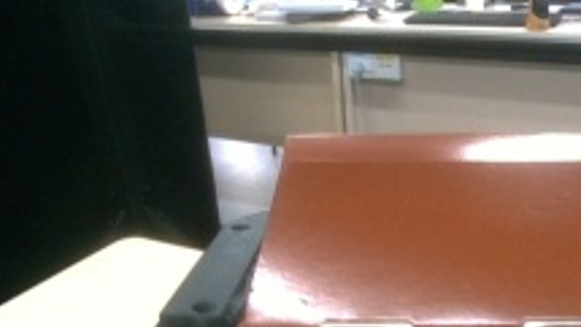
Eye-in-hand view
Operator: distance camera the reddish-brown box near [444, 279]
Robot: 0.07 meters
Operator: distance camera point [258, 58]
Robot: 1.92 meters
Operator: distance camera point [401, 98]
Robot: 1.70 meters
Operator: distance camera point [401, 68]
Robot: 1.67 meters
Operator: distance camera point [533, 106]
Robot: 1.51 meters
Operator: distance camera point [258, 1]
Robot: 2.15 meters
